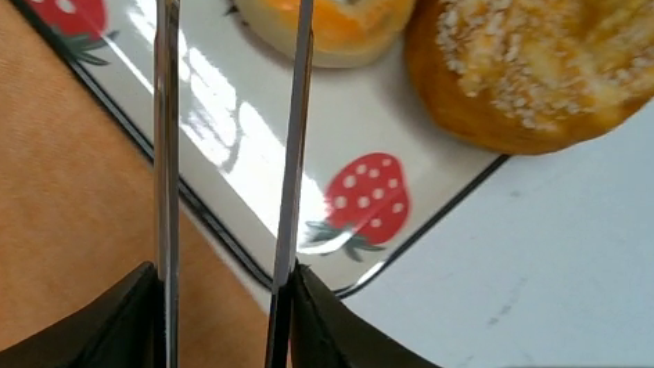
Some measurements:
Q: If you cut out the ridged bun at (559,6) and the bread at (385,6) and pasted them in a row keeping their left-to-right order, which would be leftmost, the ridged bun at (559,6) or the bread at (385,6)?
A: the bread
Q: To guide a person at the camera from the ridged bun at (559,6) to the bread at (385,6), do I say go left or right?
A: left
